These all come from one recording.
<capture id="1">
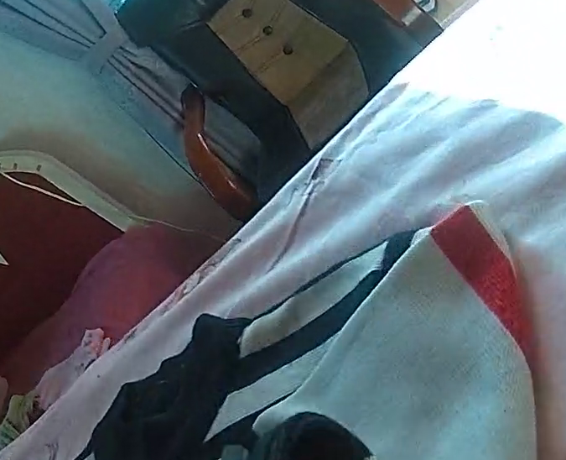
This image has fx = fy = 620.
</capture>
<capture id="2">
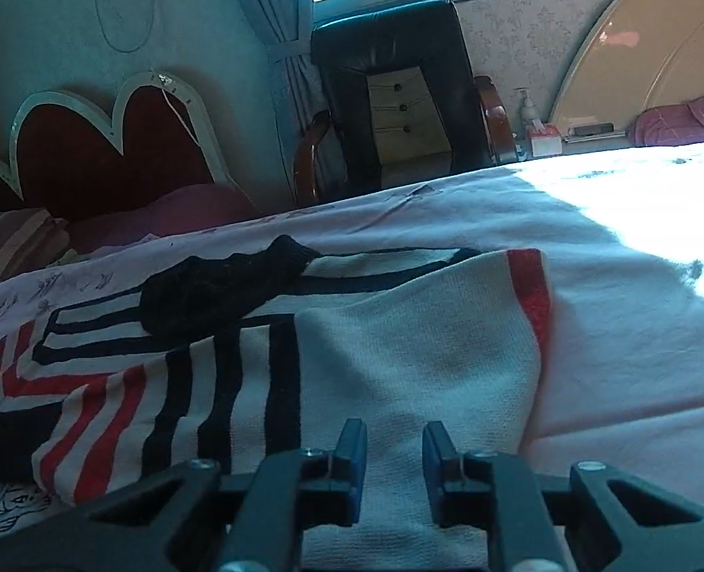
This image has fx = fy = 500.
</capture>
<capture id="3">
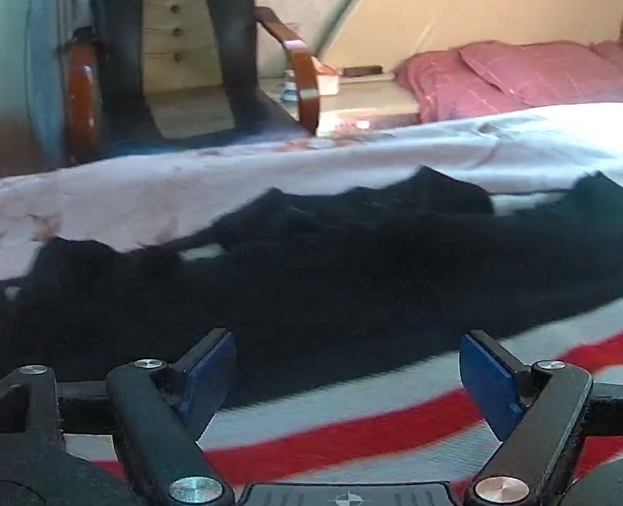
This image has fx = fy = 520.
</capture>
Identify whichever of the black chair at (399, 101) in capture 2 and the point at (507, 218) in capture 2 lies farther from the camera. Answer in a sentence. That's the black chair at (399, 101) in capture 2.
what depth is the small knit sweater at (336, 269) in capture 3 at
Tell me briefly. Around 0.25 m.
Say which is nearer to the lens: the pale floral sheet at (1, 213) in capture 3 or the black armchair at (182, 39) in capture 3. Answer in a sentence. The closer one is the pale floral sheet.
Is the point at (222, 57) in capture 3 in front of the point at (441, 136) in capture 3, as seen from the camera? no
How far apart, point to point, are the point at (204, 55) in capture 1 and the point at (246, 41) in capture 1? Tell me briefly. About 0.11 m apart.
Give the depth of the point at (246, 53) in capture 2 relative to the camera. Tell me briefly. Somewhere near 1.57 m.
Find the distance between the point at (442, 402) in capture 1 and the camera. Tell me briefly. About 0.22 m from the camera.
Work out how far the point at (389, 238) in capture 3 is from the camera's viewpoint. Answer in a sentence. It's roughly 0.27 m from the lens.
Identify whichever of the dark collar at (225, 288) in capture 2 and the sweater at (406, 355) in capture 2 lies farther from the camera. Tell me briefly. The dark collar, I'd say.
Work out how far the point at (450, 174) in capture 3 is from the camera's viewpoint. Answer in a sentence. It's roughly 0.34 m from the lens.
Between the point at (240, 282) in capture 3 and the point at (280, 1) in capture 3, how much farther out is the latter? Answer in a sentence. The point at (280, 1) in capture 3 is 1.23 m farther back.
